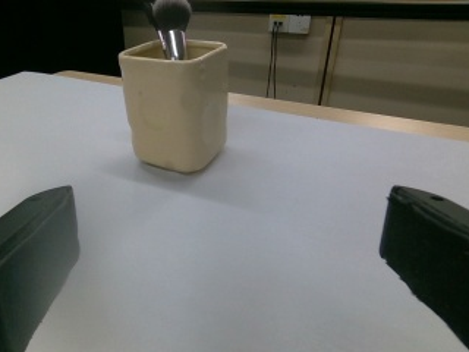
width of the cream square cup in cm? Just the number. 9.4
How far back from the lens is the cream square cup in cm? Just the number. 26.6
